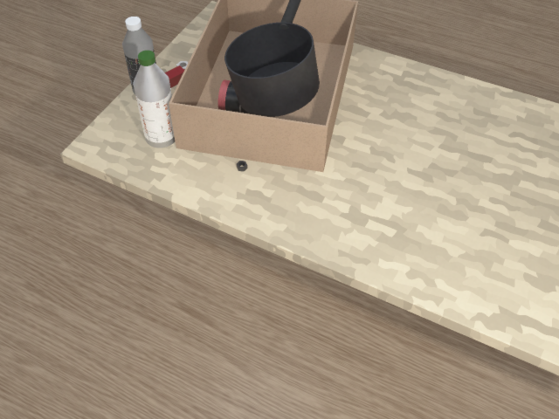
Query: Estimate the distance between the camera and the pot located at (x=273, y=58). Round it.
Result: About 1.3 m from the camera.
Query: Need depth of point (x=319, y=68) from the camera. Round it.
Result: 1.4 m.
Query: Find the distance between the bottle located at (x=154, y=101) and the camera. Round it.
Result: Approximately 1.2 m.
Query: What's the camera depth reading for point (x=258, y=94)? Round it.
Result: About 1.2 m.
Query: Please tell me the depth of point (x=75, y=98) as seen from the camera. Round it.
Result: The depth is 2.3 m.
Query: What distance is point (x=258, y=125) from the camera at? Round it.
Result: Estimated at 1.2 m.
